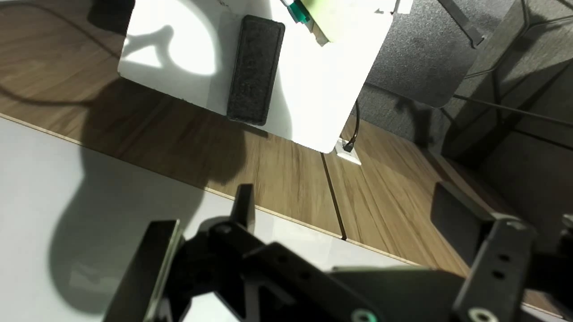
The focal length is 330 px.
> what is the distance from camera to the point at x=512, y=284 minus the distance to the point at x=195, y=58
-32.9 centimetres.
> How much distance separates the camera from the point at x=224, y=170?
62.9 centimetres.
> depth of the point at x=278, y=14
39.5 centimetres.
